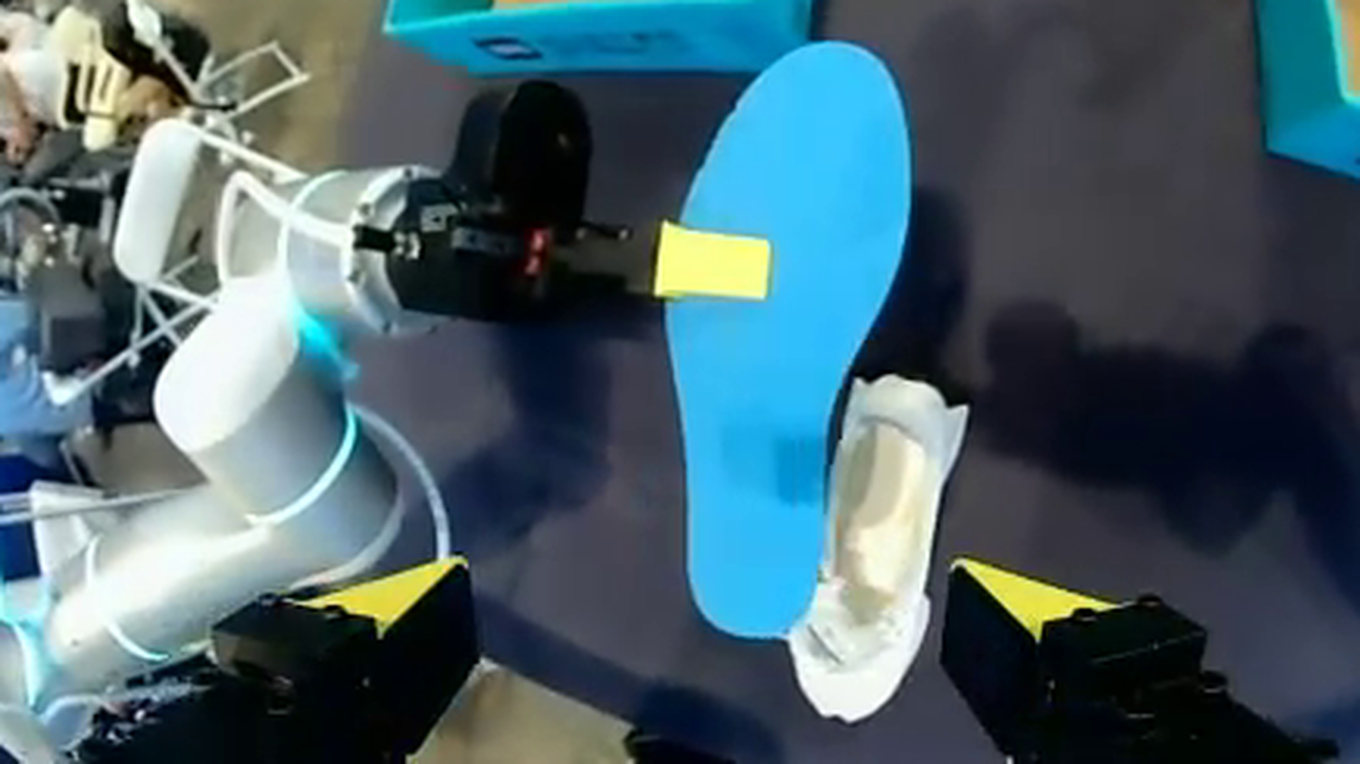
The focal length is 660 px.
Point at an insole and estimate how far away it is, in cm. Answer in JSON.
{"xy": [803, 173], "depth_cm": 24.2}
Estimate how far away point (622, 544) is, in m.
0.59
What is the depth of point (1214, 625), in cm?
39.7
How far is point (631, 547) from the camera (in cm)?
58.6
